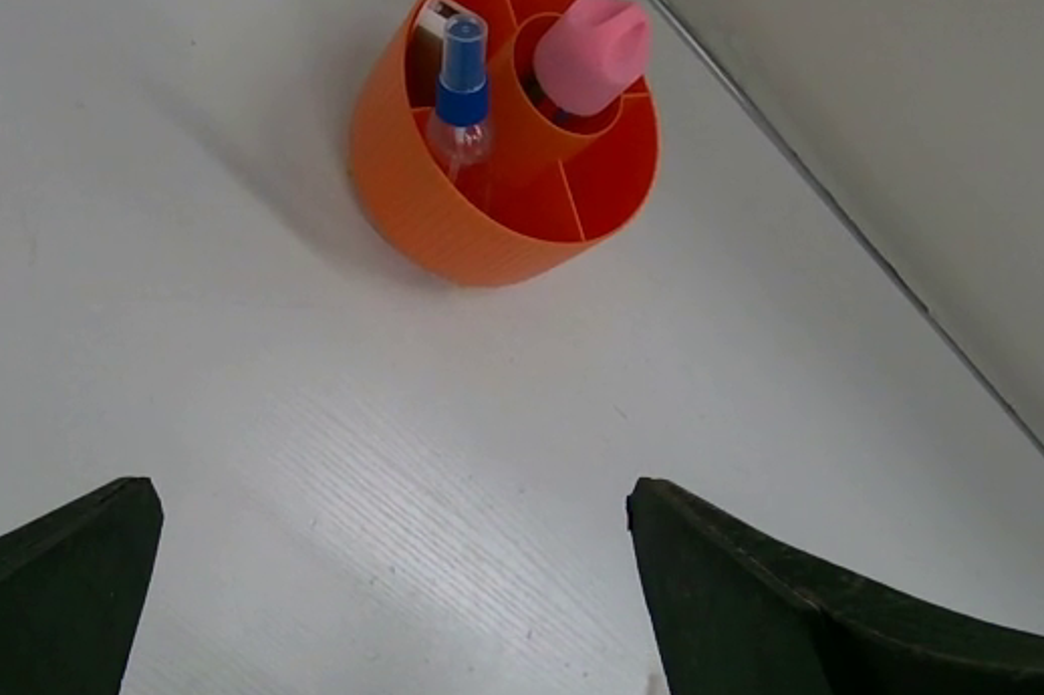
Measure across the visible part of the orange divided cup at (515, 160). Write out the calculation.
True size ≈ 13.5 cm
Edges: (405, 18), (584, 249)
Size in pixels = √((584 − 405)² + (249 − 18)²) = 292 px
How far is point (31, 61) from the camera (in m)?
0.37
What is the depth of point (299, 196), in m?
0.42
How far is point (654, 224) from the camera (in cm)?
53.0
